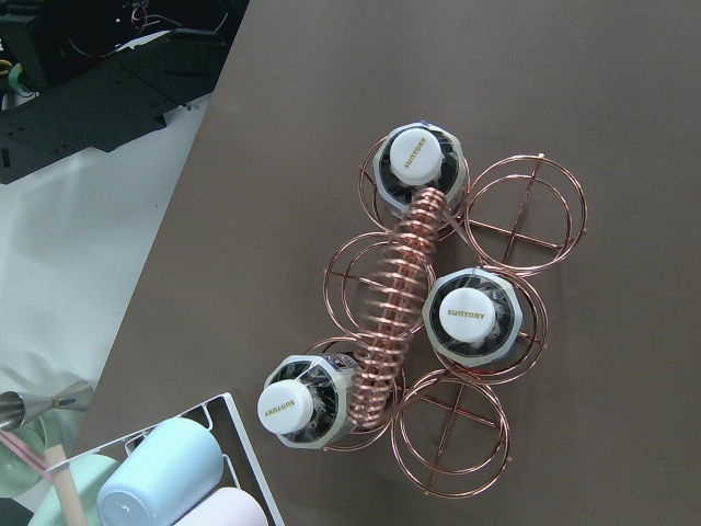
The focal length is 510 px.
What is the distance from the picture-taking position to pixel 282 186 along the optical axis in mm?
552

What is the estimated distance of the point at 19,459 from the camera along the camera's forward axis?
649 mm

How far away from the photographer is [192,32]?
0.576 m

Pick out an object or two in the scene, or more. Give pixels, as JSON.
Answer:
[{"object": "copper wire basket", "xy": [399, 284]}]

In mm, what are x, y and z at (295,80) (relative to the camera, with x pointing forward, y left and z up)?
(559, 61, 203)

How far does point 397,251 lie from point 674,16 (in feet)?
1.237

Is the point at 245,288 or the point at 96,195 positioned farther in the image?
the point at 96,195

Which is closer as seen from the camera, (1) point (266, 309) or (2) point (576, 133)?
(2) point (576, 133)

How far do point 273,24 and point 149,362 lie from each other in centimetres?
40.3

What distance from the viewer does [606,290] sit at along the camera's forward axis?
1.528ft

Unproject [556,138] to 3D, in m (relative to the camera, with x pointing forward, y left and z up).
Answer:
(0.488, -0.197, 0.122)

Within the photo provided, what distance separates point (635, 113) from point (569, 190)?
0.092 meters

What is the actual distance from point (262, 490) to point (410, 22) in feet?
1.670

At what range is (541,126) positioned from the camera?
0.493m

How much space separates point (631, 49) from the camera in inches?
18.85

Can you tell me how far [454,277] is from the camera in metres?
0.332

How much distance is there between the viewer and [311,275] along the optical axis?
1.757ft

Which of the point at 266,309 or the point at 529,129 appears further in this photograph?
the point at 266,309
